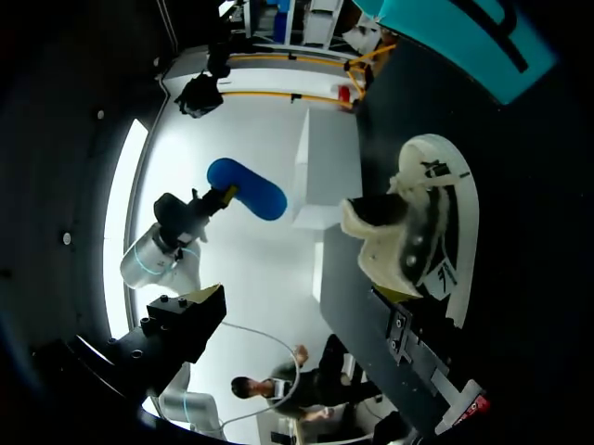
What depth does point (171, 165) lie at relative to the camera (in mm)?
1684

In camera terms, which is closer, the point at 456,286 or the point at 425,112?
the point at 456,286

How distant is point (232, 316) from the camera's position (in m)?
1.542

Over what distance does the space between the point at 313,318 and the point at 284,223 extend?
90.5cm

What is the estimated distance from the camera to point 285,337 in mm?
1562

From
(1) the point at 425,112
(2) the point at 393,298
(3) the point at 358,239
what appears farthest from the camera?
(3) the point at 358,239

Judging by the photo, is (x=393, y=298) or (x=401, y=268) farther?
(x=401, y=268)

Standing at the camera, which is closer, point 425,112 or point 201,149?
point 425,112

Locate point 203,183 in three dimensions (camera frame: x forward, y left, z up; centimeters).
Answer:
(169.0, 88.5, 34.5)

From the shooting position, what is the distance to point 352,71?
1.649m

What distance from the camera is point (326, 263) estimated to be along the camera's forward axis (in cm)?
76.4

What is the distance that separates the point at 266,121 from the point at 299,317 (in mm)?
1947

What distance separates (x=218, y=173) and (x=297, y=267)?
1.454 meters

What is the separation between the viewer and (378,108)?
0.365 m

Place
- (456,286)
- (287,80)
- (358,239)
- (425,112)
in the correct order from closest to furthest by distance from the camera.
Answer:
(456,286), (425,112), (358,239), (287,80)

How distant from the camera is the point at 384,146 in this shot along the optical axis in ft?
1.150

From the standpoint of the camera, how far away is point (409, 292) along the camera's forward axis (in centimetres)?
14.2

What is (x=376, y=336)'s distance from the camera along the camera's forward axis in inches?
12.41

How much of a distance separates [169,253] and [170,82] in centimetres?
255.3

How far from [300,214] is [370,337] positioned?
1.199 feet

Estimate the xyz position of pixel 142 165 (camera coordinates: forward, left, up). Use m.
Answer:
(1.648, 1.748, 0.611)

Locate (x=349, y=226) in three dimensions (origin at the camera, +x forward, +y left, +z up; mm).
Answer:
(210, -57, -8)

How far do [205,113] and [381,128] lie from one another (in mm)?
1449
